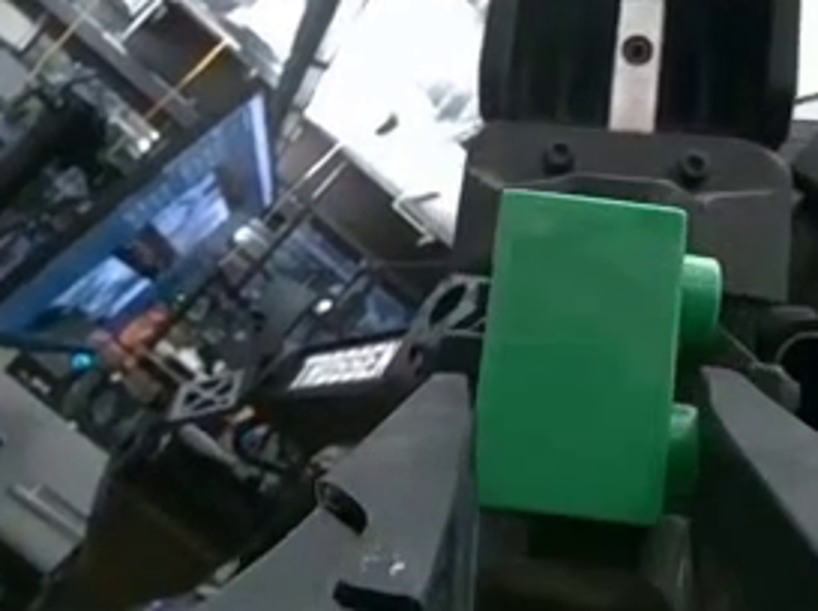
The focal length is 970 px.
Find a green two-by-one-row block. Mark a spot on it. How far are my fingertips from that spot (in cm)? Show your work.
Where the fingertips would meet: at (553, 431), depth ≈ 11.0 cm
Green two-by-one-row block: at (606, 298), depth ≈ 9.5 cm
Forward = object depth − fingertip depth = 9.5 − 11.0 = -1.5 cm
Right of the fingertips ≈ 0.4 cm
Down from the fingertips ≈ -1.5 cm
Total distance = √(forward² + right² + down²) = √((-1.5)² + 0.4² + (-1.5)²) = 2.2 cm
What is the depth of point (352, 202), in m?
4.924
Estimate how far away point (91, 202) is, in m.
1.066
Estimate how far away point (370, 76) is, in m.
4.750
